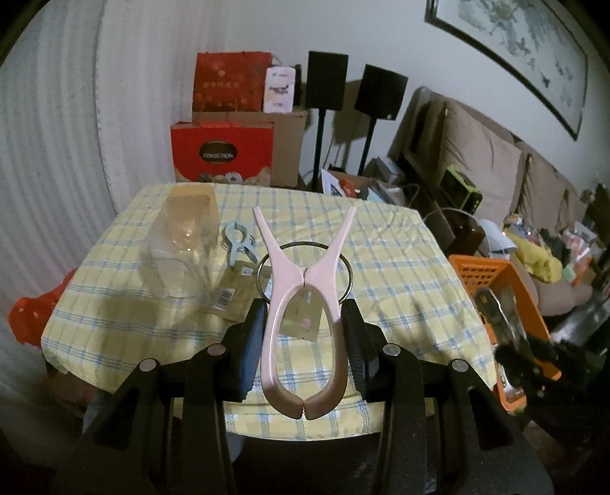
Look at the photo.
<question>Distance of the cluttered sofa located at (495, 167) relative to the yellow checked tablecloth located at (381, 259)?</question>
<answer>About 38 in.</answer>
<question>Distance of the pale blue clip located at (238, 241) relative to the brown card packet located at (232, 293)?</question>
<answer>About 4 in.</answer>
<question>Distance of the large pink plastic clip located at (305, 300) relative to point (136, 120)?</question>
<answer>About 19 in.</answer>
